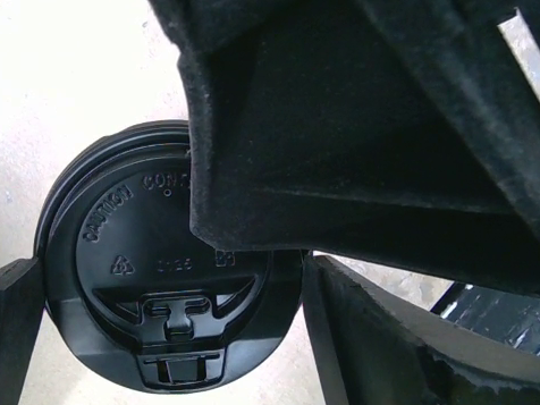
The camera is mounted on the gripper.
The point at (17, 41) has a depth from the camera of 8.9 inches.
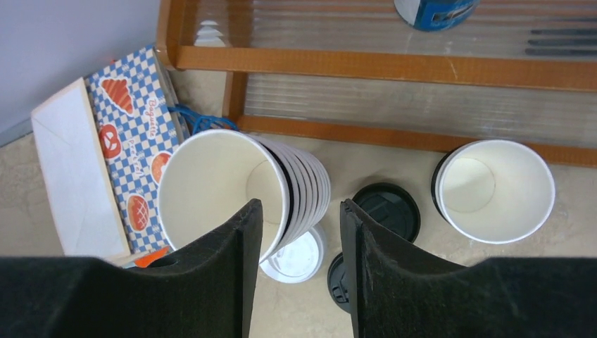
The point at (216, 154) has a depth from the camera of 8.3 inches.
